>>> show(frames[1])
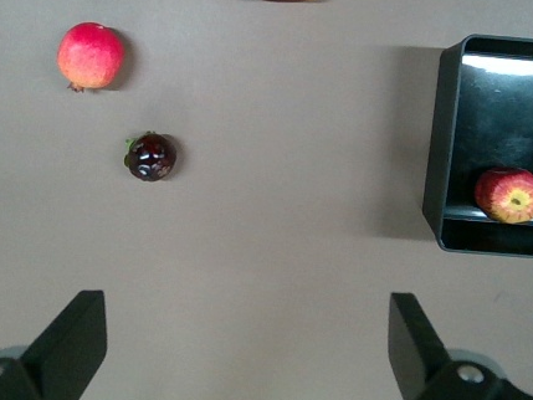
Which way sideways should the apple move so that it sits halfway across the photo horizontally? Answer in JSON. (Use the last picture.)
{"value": "left"}

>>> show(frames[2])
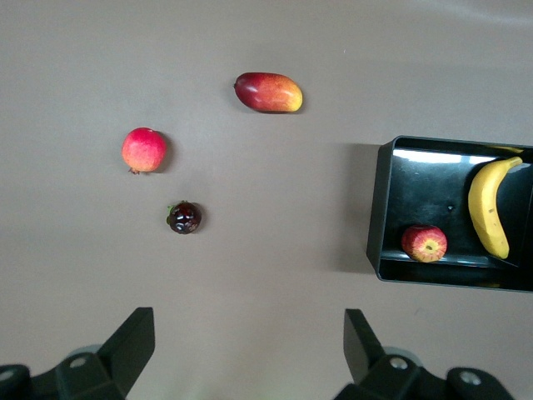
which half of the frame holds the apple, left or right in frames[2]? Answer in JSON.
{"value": "right"}

